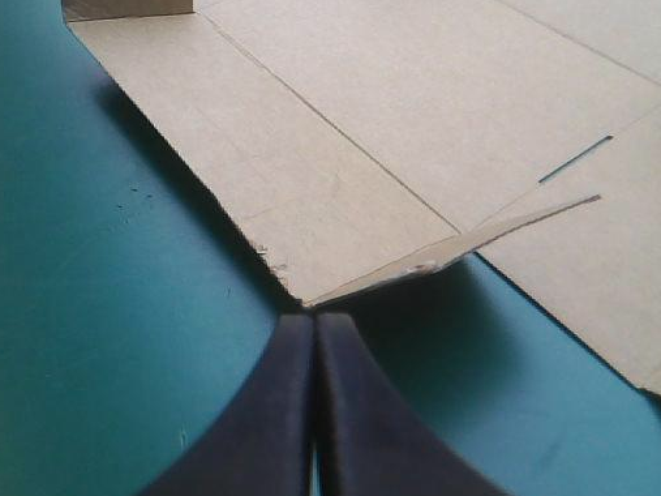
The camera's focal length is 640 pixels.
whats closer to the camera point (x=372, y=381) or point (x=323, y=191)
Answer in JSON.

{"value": "point (x=372, y=381)"}

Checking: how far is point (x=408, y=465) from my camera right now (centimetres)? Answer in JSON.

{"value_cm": 7}

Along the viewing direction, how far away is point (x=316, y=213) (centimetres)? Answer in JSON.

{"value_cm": 32}

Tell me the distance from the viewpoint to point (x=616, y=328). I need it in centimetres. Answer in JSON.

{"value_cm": 28}

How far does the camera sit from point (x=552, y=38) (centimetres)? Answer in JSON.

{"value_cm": 40}

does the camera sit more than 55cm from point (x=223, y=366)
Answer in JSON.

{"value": false}

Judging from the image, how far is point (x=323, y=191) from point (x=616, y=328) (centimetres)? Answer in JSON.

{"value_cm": 14}

